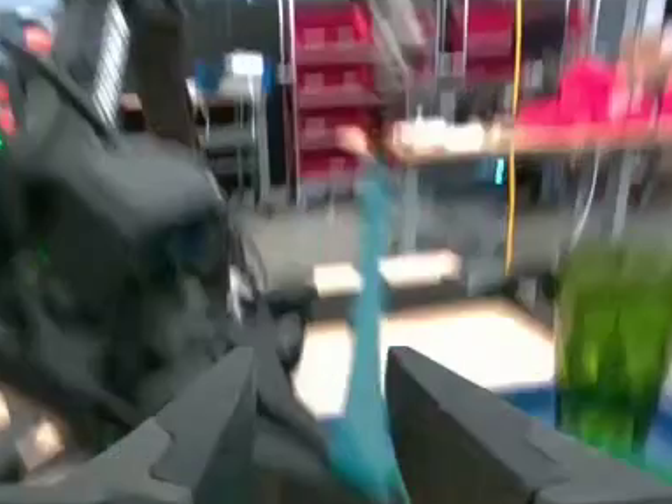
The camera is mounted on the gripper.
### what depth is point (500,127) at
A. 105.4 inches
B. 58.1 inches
A

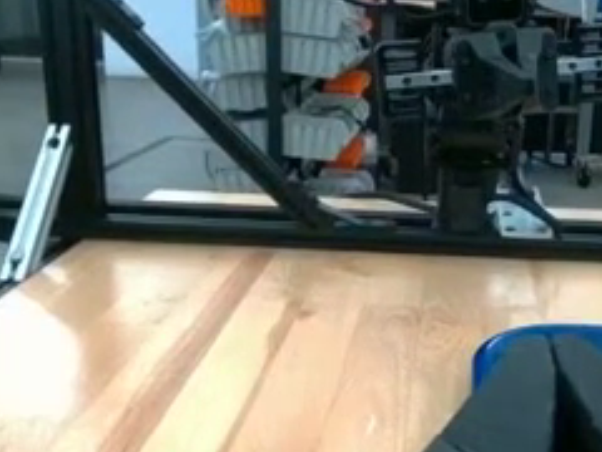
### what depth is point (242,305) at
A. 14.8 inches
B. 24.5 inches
B

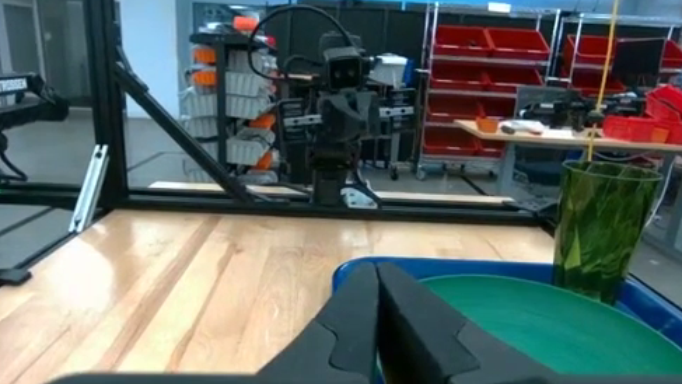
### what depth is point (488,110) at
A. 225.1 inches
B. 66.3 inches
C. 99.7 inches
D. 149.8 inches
D

